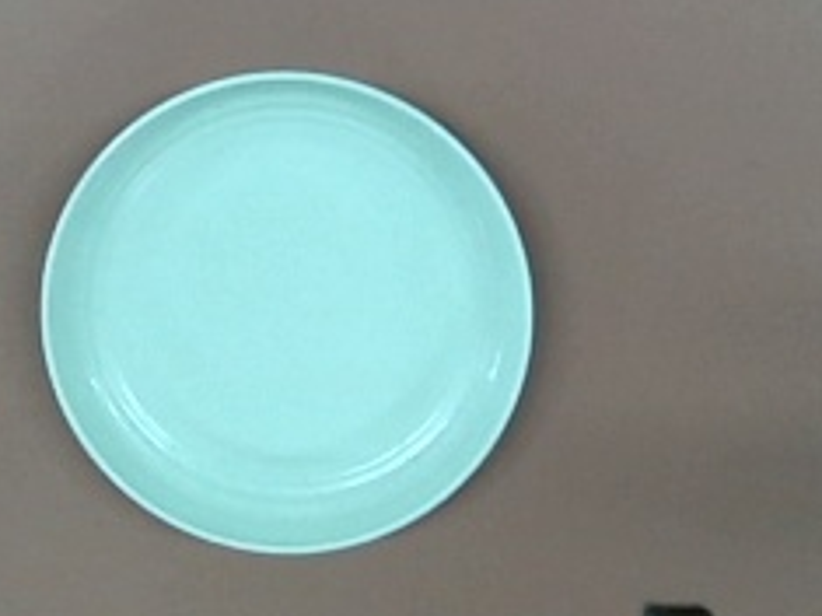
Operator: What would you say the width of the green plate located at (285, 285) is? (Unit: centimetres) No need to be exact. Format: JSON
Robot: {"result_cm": 20}
